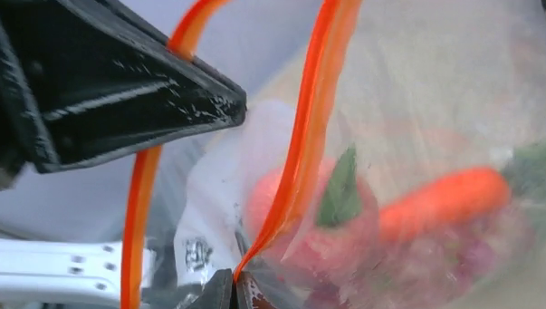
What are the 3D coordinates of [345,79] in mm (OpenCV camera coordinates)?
(94, -98, 536)

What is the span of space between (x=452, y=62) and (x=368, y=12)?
159 mm

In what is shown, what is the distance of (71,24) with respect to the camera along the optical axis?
132 mm

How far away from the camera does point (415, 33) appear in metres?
0.512

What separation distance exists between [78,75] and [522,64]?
429mm

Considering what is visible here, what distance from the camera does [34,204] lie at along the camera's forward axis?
569 mm

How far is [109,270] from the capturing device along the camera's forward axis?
0.329m

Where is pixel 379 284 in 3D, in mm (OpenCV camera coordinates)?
(87, 107, 323)

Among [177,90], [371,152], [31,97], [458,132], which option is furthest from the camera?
[371,152]

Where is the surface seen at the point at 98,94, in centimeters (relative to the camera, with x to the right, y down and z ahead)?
(-6.7, -2.3, 14.6)

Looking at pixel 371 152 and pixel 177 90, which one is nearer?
pixel 177 90

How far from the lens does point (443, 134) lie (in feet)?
1.402

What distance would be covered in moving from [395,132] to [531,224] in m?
0.163

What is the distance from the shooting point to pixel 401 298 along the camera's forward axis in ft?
1.078

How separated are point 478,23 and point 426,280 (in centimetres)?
30.8

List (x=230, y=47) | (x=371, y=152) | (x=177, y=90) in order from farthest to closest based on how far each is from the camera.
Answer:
(x=230, y=47) → (x=371, y=152) → (x=177, y=90)

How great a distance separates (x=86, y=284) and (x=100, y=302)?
0.020 metres

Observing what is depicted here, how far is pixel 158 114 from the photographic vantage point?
160mm

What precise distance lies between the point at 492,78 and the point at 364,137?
0.141 meters

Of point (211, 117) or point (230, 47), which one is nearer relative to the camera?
point (211, 117)

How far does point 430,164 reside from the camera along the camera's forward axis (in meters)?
0.419

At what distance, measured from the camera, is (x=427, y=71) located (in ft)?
1.561
